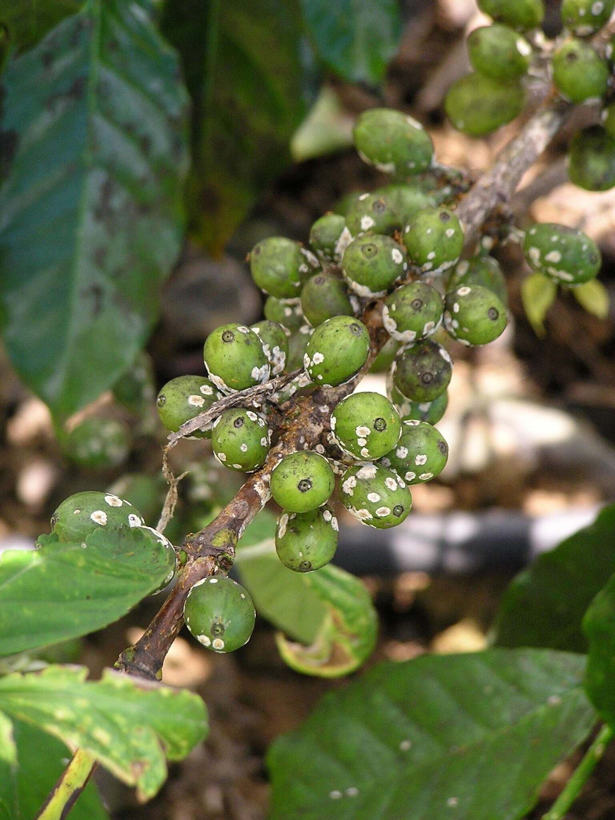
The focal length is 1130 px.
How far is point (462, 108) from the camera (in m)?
0.24
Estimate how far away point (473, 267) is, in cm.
20.9
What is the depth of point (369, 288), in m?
0.19
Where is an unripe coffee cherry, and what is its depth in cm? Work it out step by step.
Position in the image: (92, 515)
Opposite edges: (51, 521), (137, 509)
Span in the image = sqrt((137 - 51)^2 + (521 - 509)^2) = 87 px
Real span ≈ 1.3 cm
Depth = focal length * real span / span in the image = 1130 * 1.3 / 87 = 16.9 cm
